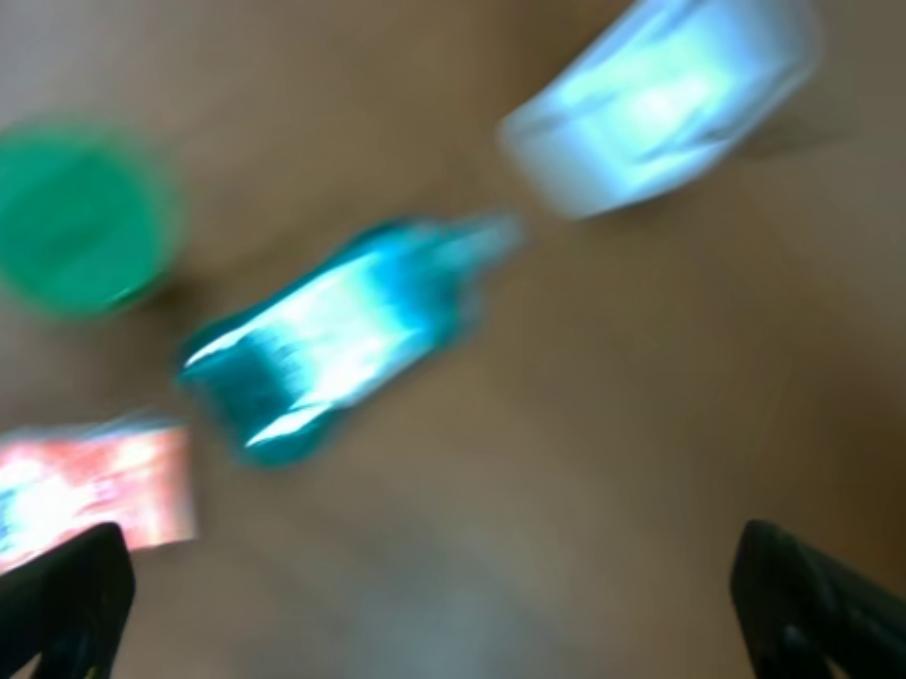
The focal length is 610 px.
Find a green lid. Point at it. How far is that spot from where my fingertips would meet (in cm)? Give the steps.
Where the fingertips would meet: at (429, 557), depth ≈ 9.5 cm
Green lid: at (59, 204), depth ≈ 20.8 cm
Forward = object depth - fingertip depth = 20.8 - 9.5 = 11.3 cm
Right of the fingertips ≈ -12.8 cm
Down from the fingertips ≈ -8.0 cm
Straight-line distance = √(forward² + right² + down²) = √(11.3² + (-12.8)² + (-8.0)²) = 18.9 cm
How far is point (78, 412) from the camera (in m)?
0.282
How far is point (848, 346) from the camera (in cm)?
54.5
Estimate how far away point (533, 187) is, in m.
0.396
